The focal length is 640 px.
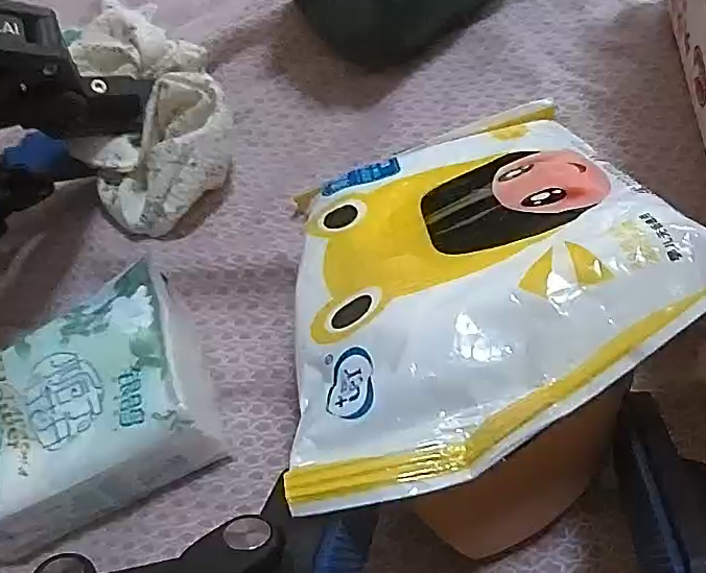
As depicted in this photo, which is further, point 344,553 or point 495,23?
point 495,23

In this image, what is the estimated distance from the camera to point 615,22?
0.633 ft

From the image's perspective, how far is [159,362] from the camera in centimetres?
14.4

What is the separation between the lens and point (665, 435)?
0.09 metres

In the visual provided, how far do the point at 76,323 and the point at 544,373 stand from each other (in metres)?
0.12

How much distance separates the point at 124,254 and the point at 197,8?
15.8 centimetres

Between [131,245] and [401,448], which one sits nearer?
[401,448]

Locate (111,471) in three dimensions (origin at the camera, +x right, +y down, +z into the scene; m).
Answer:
(-0.056, 0.041, 0.134)

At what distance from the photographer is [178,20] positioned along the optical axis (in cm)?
29.0

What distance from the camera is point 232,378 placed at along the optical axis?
0.16 m

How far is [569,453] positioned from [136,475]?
0.09 m

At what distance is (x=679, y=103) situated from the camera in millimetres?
163

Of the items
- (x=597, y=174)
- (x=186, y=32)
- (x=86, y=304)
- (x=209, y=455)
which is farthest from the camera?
(x=186, y=32)

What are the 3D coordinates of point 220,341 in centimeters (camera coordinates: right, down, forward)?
(-3.5, 1.4, 16.6)

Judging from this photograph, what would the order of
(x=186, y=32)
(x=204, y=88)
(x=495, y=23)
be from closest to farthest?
1. (x=204, y=88)
2. (x=495, y=23)
3. (x=186, y=32)

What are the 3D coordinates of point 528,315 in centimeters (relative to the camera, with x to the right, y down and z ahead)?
(2.4, 0.4, 8.6)

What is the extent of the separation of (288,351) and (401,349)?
2.77 inches

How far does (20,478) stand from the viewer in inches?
5.38

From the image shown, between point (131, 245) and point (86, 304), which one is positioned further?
point (131, 245)

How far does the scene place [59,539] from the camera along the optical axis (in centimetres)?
14.4

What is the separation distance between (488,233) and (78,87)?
0.13 meters

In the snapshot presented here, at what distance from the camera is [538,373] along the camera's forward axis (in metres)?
0.08

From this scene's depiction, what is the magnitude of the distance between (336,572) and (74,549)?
9.2 cm
